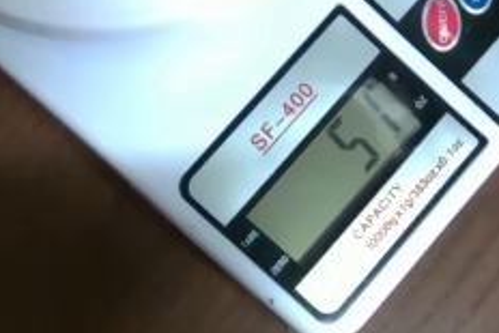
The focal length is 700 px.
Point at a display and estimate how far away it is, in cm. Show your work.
Position in the image: (364, 136)
Opposite edges: (271, 237), (399, 98)
Apparent span = √((399 − 271)² + (237 − 98)²) = 189 px
Actual span ≈ 5.1 cm
Distance from the camera = focal length × actual span ÷ apparent span = 700 × 5.1 ÷ 189 = 18.9 cm
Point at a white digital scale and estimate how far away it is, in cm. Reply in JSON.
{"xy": [306, 59], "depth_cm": 18.3}
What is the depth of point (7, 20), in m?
0.180
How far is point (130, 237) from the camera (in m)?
0.190
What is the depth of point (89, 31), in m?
0.177
